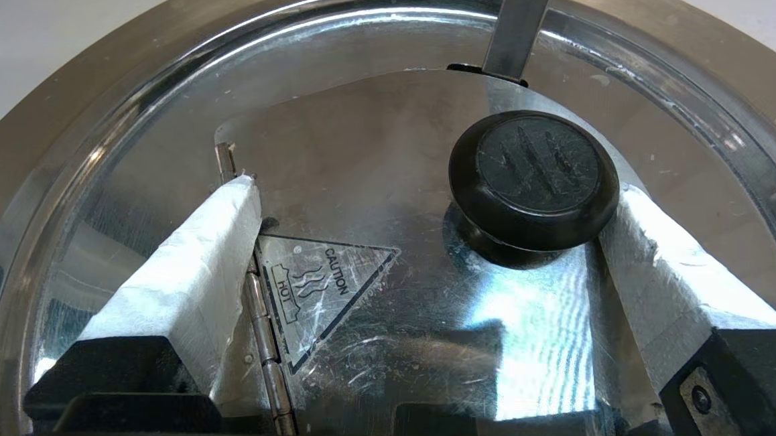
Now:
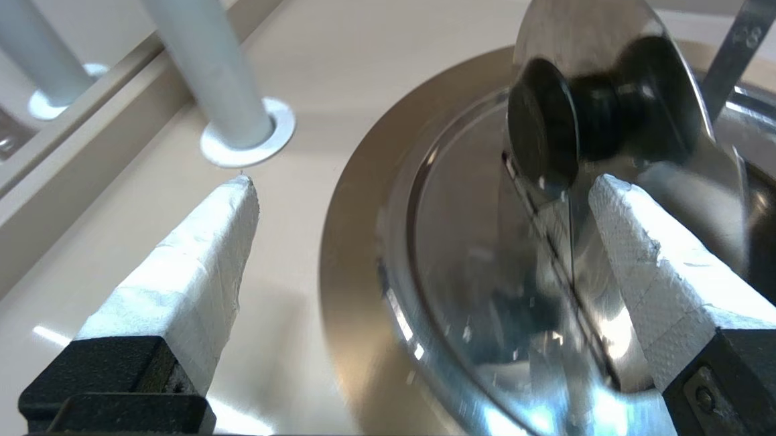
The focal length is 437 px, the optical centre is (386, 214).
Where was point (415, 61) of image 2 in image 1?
[131, 5]
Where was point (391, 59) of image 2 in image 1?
[98, 2]
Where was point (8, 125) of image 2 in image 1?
out of view
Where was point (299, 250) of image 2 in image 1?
out of view
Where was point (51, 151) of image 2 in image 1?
out of view
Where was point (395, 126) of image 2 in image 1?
[43, 109]
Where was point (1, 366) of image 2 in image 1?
out of view
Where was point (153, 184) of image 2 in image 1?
out of view
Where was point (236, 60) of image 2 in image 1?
out of view
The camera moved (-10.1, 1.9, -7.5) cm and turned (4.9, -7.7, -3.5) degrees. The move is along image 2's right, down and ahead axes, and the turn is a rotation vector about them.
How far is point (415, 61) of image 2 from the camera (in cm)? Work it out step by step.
Same point in image 1: (131, 5)
Lens distortion: small
Without the rotation = (131, 5) rotated by (-4.9, 7.7, 3.5) degrees = (222, 49)
Parallax in x = 222 - 415 = -193 px
Pixels from centre = 222 - 386 = -164 px
Depth = (focal length * move right - pixels from centre * move ahead) / parallax = (437 * (-10.1) - (-164) * (-7.5)) / (-193) = (-4413.7 - 1230) / (-193) = -5643.7 / (-193) = 29.2 cm
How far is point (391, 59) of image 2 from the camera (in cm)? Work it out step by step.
Same point in image 1: (98, 2)
Lens distortion: small
Without the rotation = (98, 2) rotated by (-4.9, 7.7, 3.5) degrees = (195, 46)
Parallax in x = 195 - 391 = -196 px
Pixels from centre = 195 - 386 = -191 px
Depth = (focal length * move right - pixels from centre * move ahead) / parallax = (437 * (-10.1) - (-191) * (-7.5)) / (-196) = (-4413.7 - 1432.5) / (-196) = -5846.2 / (-196) = 29.8 cm
